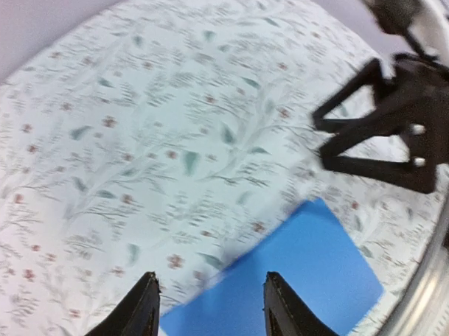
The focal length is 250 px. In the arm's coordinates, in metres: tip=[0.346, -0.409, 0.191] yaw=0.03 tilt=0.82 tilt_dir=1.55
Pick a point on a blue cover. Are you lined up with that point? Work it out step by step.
Blue cover: pixel (310, 250)
Spot straight below the gripper: (203, 264)
Error right in the picture: about 0.113 m
Error up in the picture: about 0.011 m
Picture right, in the arm's axes = (cos(yaw), sin(yaw)) = (cos(0.03), sin(0.03)) = (1.000, 0.030)
Picture up, in the arm's axes = (-sin(yaw), cos(yaw)) = (-0.030, 1.000)
Move = error right * picture right + error up * picture up = 0.113 * (1.000, 0.030) + 0.011 * (-0.030, 1.000) = (0.113, 0.014) m
Target = tip + move = (0.346, -0.409) + (0.113, 0.014) = (0.459, -0.395) m
Distance to move = sqrt(0.113^2 + 0.014^2) = 0.114 m
Lined up (within 0.02 m)? 0.114 >= 0.02, so no
